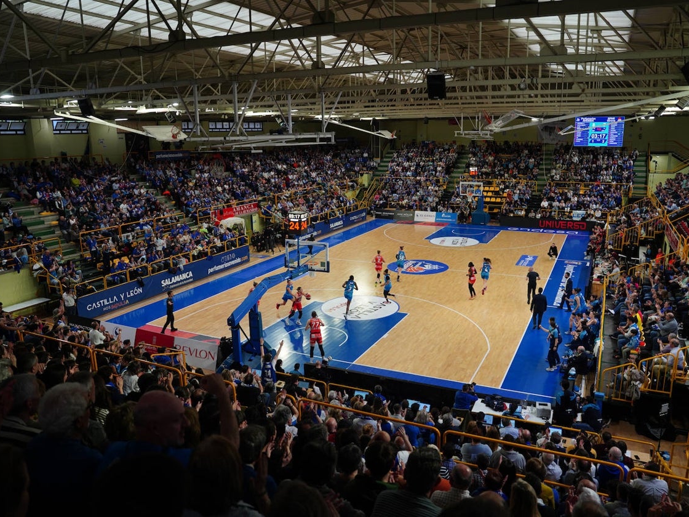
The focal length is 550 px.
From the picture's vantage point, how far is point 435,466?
3179 millimetres

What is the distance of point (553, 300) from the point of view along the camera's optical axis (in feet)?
70.3

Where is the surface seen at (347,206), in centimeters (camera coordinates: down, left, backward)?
(-382, -20, -4044)

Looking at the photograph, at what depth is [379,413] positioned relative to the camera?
29.5 feet

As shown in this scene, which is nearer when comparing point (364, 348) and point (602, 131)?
point (364, 348)

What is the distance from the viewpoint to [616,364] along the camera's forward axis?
1324 cm

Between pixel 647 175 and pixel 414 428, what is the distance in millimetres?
38991

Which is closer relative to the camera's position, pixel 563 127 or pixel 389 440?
pixel 389 440

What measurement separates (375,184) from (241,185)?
14223 millimetres

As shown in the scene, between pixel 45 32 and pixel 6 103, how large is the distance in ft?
11.2

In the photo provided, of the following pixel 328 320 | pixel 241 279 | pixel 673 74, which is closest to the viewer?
pixel 673 74

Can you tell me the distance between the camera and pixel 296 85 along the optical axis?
28929mm

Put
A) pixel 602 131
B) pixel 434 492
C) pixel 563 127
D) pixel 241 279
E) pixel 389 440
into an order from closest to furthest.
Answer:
pixel 434 492 < pixel 389 440 < pixel 241 279 < pixel 602 131 < pixel 563 127

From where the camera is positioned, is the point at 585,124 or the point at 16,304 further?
the point at 585,124

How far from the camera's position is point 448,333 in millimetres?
17933

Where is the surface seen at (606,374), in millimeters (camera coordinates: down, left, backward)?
(2738, -6195, -13029)

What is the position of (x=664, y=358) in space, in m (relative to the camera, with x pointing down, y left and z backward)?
(2.12, -6.77, -11.68)

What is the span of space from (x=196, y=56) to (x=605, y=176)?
3043 centimetres

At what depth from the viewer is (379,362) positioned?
15691mm

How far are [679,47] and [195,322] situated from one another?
16.7 m

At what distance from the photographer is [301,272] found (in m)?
19.2

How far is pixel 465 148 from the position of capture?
49.4m

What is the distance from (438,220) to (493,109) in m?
12.8
